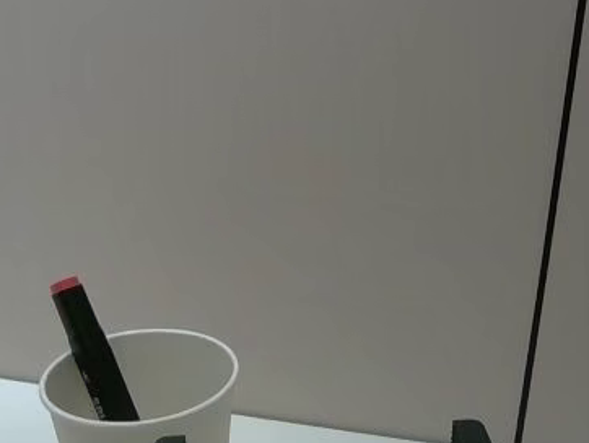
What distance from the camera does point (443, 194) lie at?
376 mm

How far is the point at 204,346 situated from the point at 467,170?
17.7cm

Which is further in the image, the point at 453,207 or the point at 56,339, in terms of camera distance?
the point at 56,339

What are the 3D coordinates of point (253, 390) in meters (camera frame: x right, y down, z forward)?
(-0.029, 0.120, 0.452)

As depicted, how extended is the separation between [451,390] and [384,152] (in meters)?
0.164

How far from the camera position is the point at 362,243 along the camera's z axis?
398 millimetres

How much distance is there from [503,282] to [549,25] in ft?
0.482

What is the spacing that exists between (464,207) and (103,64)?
23.6cm

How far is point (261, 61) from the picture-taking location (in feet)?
1.236

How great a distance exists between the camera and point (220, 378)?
31.8 centimetres

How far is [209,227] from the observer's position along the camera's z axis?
0.420m

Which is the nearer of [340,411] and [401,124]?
[401,124]

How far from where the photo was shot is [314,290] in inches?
16.38

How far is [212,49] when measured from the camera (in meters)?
0.382

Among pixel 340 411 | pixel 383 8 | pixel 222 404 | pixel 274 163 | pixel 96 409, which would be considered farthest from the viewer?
pixel 340 411

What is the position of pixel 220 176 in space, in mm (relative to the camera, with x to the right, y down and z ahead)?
(-46, -28, 406)

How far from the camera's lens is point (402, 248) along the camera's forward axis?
15.43 inches
